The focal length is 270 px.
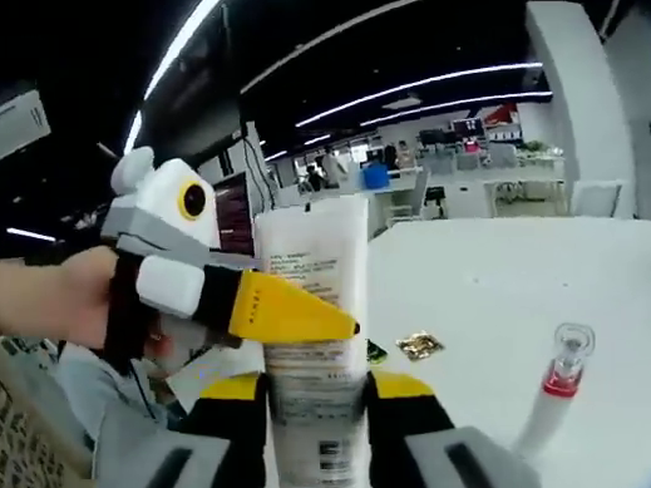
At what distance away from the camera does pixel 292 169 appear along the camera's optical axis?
554.1 centimetres

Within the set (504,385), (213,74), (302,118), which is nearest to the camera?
(504,385)

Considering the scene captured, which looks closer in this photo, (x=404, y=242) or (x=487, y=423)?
(x=487, y=423)

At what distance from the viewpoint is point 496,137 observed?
4436mm

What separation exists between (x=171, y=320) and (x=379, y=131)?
6.158m

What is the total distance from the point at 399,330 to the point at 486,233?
59.5cm

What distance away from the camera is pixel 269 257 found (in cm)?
11.2

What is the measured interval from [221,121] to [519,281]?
75.8cm

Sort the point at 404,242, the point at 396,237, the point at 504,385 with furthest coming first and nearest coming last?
the point at 396,237
the point at 404,242
the point at 504,385

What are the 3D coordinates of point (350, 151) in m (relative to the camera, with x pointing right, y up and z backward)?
(0.558, 2.052, -5.561)

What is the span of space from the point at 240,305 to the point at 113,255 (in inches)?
3.90

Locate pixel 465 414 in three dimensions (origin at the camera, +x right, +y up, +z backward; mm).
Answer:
(183, -215, -250)

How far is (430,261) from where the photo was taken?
741 millimetres

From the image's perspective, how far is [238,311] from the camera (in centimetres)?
9.4

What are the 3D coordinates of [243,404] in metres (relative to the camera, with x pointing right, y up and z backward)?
(-0.027, -0.054, -0.074)

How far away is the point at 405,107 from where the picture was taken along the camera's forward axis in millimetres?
5254

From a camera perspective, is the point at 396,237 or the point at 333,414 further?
the point at 396,237

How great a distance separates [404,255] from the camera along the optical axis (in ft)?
2.784

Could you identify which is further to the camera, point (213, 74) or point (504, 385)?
point (213, 74)

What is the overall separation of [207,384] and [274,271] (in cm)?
47.2

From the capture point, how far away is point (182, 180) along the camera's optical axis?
0.512 feet

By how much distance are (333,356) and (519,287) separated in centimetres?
56.7

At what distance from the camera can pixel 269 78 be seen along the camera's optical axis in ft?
10.974
